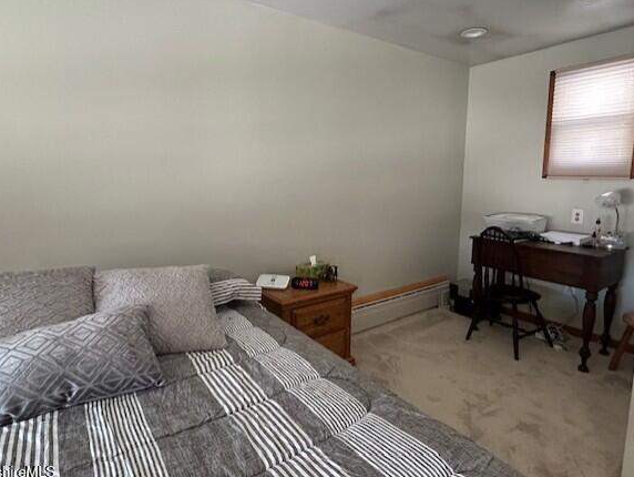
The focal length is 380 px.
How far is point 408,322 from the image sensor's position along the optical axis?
3328 millimetres

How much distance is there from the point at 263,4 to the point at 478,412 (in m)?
2.68

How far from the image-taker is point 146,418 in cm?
103

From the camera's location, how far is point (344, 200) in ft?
9.47

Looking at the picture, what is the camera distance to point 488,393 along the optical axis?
227cm

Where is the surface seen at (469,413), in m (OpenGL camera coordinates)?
(0.83, -0.95, -2.08)

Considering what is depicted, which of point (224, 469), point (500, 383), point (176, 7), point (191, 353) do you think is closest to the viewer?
point (224, 469)

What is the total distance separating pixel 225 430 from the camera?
38.7 inches

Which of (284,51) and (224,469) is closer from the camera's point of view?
(224,469)

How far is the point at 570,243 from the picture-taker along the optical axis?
2758 millimetres

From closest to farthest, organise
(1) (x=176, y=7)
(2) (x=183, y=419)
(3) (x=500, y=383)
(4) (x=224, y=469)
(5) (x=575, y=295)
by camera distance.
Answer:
(4) (x=224, y=469) < (2) (x=183, y=419) < (1) (x=176, y=7) < (3) (x=500, y=383) < (5) (x=575, y=295)

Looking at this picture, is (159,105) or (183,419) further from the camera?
(159,105)

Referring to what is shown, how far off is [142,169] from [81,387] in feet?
4.15

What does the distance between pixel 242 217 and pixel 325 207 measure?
0.67 metres

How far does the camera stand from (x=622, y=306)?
9.23ft

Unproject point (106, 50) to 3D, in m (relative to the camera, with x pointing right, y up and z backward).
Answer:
(-1.04, 0.94, -1.84)

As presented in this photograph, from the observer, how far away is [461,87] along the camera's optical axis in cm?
351

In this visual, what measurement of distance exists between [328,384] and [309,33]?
2264 mm

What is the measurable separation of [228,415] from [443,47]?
3108 mm

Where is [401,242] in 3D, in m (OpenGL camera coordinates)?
(0.75, -0.03, -3.33)

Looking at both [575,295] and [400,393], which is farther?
[575,295]

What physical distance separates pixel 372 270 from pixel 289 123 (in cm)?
139

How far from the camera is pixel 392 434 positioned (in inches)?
38.4
